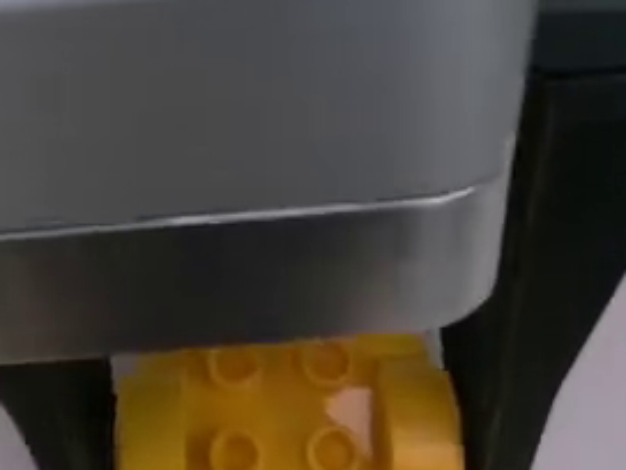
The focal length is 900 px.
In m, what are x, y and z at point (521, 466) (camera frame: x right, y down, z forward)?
(0.033, 0.037, 0.144)

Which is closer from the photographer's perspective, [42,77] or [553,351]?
[42,77]

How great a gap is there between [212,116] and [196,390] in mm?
106

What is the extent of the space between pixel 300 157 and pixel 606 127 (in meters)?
0.070

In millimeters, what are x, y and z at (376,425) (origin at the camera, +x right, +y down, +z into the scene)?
(11, 32, 152)

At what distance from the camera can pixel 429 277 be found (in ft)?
0.203

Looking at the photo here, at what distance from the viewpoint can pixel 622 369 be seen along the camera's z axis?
18.4 cm

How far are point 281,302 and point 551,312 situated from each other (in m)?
0.075

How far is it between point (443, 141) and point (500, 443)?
0.096 m

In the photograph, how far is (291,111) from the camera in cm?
5.3

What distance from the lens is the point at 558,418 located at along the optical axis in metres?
0.179

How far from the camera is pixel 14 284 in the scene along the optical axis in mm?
58

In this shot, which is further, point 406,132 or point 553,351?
point 553,351

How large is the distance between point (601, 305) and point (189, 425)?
67 millimetres

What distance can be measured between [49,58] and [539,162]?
0.262 feet

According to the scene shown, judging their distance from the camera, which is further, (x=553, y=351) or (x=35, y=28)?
(x=553, y=351)

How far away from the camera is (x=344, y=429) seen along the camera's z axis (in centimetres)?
15.2

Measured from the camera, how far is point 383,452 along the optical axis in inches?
5.86

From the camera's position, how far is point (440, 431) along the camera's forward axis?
146 millimetres

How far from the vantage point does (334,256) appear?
5.9 cm

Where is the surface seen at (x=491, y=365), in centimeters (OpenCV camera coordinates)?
(2.6, 2.0, 13.7)
